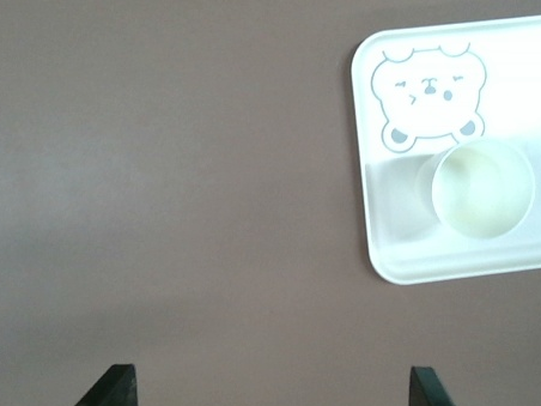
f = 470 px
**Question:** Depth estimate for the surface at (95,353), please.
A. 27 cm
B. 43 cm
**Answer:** B.

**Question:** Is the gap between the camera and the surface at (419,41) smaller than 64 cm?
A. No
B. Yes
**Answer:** B.

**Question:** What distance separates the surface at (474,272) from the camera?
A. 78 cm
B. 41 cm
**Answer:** B.

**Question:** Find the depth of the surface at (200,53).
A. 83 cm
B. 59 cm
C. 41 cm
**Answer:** C.

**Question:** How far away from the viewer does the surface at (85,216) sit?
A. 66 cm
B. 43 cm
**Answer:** B.

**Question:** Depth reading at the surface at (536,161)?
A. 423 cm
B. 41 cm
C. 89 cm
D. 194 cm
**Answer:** B.

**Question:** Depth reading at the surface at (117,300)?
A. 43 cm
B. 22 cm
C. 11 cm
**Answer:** A.

